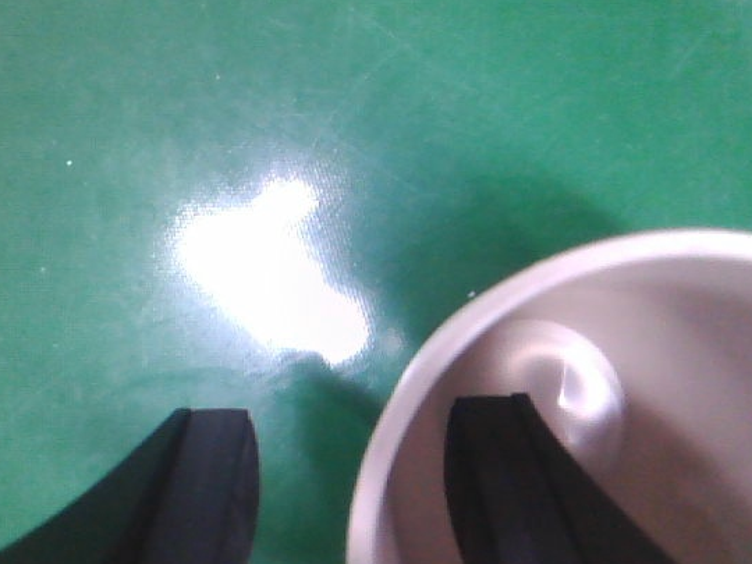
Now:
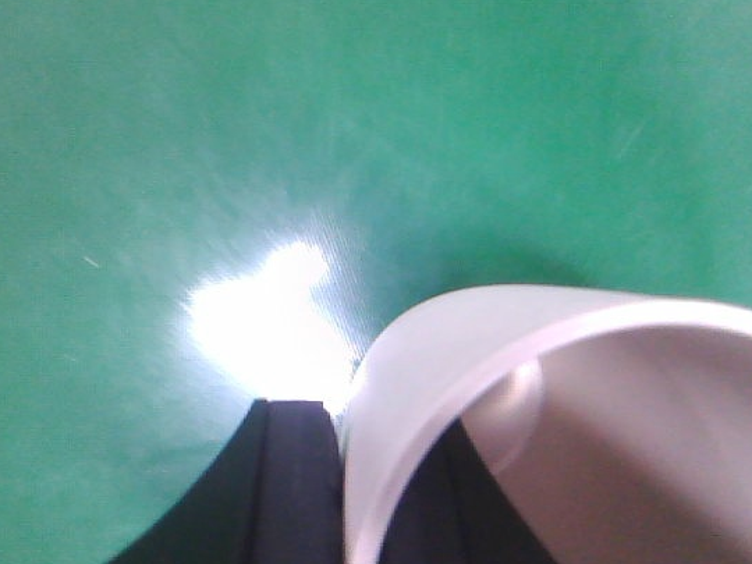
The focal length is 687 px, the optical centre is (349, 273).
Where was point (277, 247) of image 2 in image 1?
[281, 158]
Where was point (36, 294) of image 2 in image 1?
[8, 196]
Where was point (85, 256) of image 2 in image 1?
[64, 156]
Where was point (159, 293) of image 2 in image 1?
[145, 201]
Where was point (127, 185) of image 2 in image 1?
[114, 78]
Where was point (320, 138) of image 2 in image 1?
[335, 35]
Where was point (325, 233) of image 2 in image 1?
[334, 144]
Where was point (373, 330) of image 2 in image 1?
[385, 256]
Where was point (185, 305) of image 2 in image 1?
[174, 216]
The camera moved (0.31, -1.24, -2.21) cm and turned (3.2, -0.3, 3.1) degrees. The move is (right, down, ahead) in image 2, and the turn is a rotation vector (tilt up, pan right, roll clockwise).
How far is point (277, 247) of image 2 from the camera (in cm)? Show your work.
In image 1: (281, 158)
Lens distortion: small
Corrected for the turn = (281, 158) rotated by (-3.2, 0.3, -3.1) degrees = (280, 201)
Parallax in y = 201 - 247 = -46 px
Pixels from centre = 201 - 273 = -72 px
Depth = (focal length * move down - pixels from centre * move ahead) / parallax = (687 * (-1.24) - (-72) * (-2.21)) / (-46) = (-851.88 - 159.12) / (-46) = -1011 / (-46) = 22.0 cm
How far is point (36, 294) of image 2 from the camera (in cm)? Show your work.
In image 1: (8, 196)
Lens distortion: small
Corrected for the turn = (8, 196) rotated by (-3.2, 0.3, -3.1) degrees = (11, 253)
Parallax in y = 253 - 294 = -41 px
Pixels from centre = 253 - 273 = -20 px
Depth = (focal length * move down - pixels from centre * move ahead) / parallax = (687 * (-1.24) - (-20) * (-2.21)) / (-41) = (-851.88 - 44.2) / (-41) = -896.08 / (-41) = 21.9 cm
